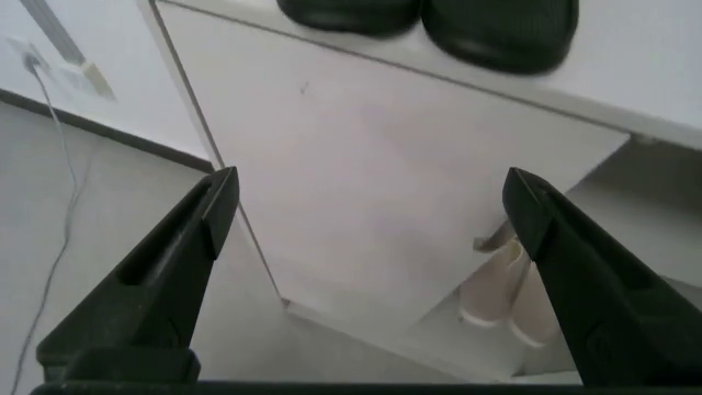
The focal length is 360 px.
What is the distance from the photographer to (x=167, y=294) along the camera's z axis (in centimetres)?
8.1

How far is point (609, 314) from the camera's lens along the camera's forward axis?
0.08 meters

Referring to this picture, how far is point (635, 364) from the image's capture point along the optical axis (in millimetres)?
70

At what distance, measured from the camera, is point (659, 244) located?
39.9 centimetres

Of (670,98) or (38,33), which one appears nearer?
(670,98)

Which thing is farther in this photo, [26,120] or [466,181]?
[26,120]

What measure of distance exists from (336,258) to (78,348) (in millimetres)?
390

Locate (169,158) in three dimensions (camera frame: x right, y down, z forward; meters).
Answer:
(-0.530, -0.109, 1.053)

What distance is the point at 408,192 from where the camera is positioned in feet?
0.90

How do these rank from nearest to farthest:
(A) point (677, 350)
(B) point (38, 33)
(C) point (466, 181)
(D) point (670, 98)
(A) point (677, 350)
(D) point (670, 98)
(C) point (466, 181)
(B) point (38, 33)

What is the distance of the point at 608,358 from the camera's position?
3.07 inches

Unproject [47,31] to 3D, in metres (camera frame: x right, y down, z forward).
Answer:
(-0.638, -0.348, 0.753)

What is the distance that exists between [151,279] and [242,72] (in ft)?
0.56

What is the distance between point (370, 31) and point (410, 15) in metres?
0.02

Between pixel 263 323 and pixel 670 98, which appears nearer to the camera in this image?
pixel 670 98

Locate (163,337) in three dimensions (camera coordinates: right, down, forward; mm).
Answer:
(-41, 32, 79)

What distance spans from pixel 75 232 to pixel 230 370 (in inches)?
23.04

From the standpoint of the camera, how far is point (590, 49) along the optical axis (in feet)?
0.57

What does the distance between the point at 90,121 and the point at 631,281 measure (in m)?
1.29

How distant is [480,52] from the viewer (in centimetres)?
16.5

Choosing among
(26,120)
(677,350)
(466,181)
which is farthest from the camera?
(26,120)

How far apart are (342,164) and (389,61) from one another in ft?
0.33

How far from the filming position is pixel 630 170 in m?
0.45
